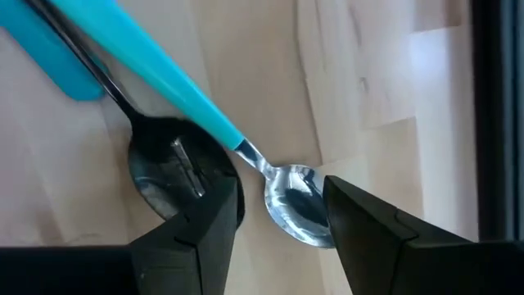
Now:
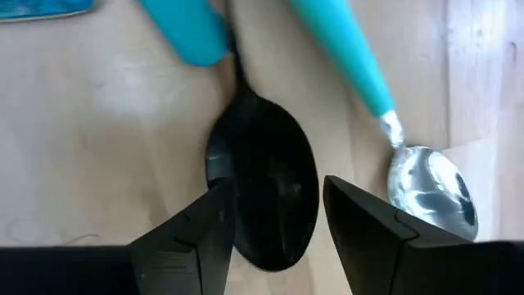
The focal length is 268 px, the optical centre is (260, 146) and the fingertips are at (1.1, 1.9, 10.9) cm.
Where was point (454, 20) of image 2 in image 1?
[307, 63]
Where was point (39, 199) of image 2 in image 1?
out of view
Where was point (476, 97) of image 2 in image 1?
[340, 122]
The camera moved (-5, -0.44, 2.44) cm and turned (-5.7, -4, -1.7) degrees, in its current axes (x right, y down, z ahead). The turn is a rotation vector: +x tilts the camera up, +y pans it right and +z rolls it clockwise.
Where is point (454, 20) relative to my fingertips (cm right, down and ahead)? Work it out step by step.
Match in image 1: (307, 63)
Lens distortion: small
With the camera's turn undone = (307, 63) rotated by (5.7, 4, 1.7) degrees = (332, 33)
Disparity in x = 332 - 454 = -122 px
Pixels from centre = 332 - 260 = 72 px
Depth = (focal length · move right - pixels from centre · move ahead) / disparity = (268 · (-5) - 72 · 2.44) / (-122) = (-1340 - 175.68) / (-122) = -1515.68 / (-122) = 12.4 cm
Right of the camera ≈ 9.1 cm
Down from the camera ≈ -5.9 cm
Offset = (right, down, depth) - fingertips = (9.1, -5.9, 12.4) - (1.1, 1.9, 10.9) = (8.0, -7.8, 1.5) cm
Is that point where the fingertips would close? no
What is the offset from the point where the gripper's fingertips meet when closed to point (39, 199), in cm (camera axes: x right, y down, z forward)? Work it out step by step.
Match in image 1: out of view, so can't triangulate
Depth ≈ 10.4 cm
Right of the camera = (x - centre x) · depth / focal length = (39 - 260) · 10.4 / 268 = -8.6 cm
Down from the camera = (y - centre y) · depth / focal length = (199 - 146) · 10.4 / 268 = 2.1 cm
Offset = (right, down, depth) - fingertips = (-8.6, 2.1, 10.4) - (1.1, 1.9, 10.9) = (-9.7, 0.2, -0.5) cm
Is that point where the fingertips would close? no
